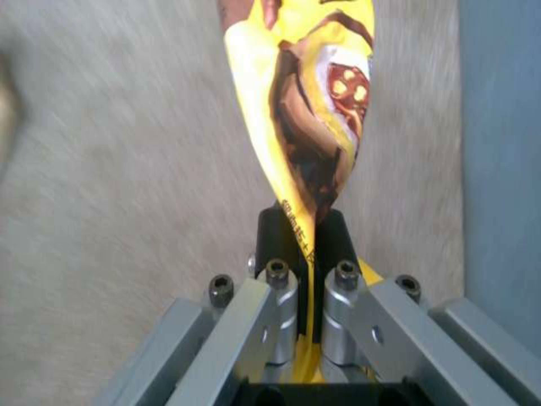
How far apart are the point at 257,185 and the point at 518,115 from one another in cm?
26.8

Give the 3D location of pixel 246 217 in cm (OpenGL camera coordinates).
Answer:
(-2.6, -1.2, -30.4)

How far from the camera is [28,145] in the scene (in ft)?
0.953

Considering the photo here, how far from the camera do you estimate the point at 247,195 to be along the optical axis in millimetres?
311

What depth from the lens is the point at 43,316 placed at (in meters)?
0.249

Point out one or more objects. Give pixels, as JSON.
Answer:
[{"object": "yellow snack packet", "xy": [307, 113]}]

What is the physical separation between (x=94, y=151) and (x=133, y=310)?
13.9 centimetres

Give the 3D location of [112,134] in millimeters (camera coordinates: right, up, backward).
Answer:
(-178, 57, -308)

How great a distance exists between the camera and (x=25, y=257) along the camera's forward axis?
26.1cm

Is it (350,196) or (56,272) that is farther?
(350,196)

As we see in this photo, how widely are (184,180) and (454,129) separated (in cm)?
34.3

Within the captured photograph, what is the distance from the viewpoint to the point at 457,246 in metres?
0.310

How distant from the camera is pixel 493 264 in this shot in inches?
10.19

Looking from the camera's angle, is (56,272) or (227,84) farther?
(227,84)

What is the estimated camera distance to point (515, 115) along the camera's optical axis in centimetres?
26.8

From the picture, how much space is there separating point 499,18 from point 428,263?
0.229m

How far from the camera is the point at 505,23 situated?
0.305 meters
